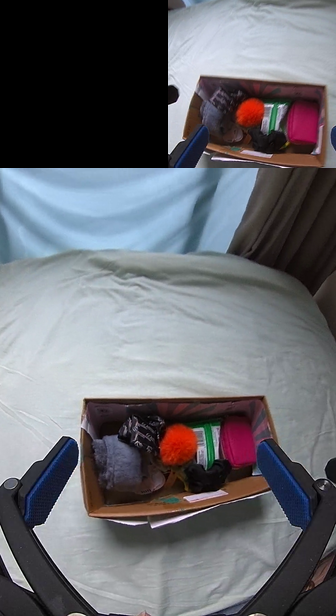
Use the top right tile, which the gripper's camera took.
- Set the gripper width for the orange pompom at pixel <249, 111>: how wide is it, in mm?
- Approximately 63 mm.
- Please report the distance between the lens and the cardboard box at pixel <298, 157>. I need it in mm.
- I'd say 274 mm.
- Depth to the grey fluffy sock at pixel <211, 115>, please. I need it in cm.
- About 32.0 cm.
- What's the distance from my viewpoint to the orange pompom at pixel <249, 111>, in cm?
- Maybe 31.4 cm.
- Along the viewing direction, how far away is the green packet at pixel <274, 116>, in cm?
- That's 32.0 cm.
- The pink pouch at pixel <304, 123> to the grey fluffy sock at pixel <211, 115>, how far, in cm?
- Estimated: 21.4 cm.
